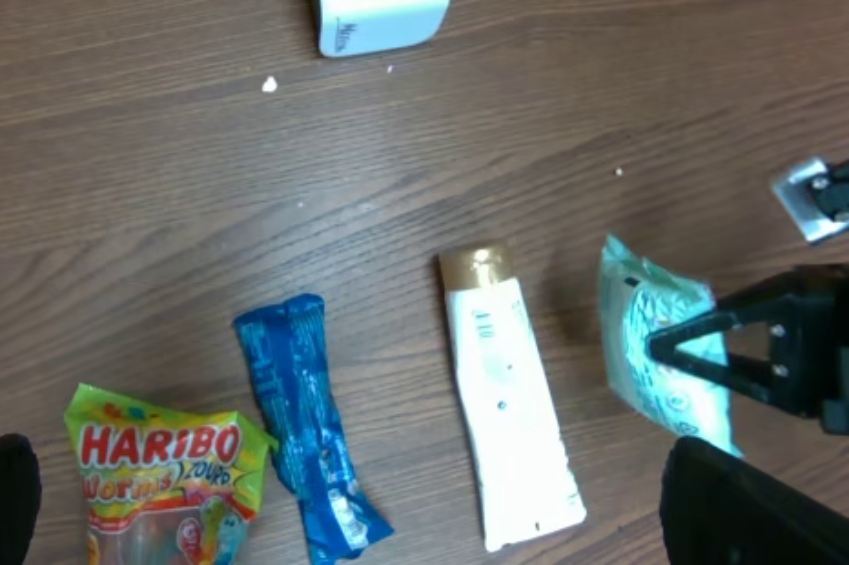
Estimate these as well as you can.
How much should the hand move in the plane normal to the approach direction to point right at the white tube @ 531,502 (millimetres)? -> You'd move 133 mm right and 262 mm down.
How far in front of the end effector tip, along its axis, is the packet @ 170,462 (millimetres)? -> 200 mm along the approach axis.
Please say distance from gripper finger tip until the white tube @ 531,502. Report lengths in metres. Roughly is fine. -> 0.37 m, roughly.
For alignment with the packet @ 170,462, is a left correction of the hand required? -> Yes
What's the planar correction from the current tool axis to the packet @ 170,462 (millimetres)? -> You'd move 105 mm left and 199 mm down.
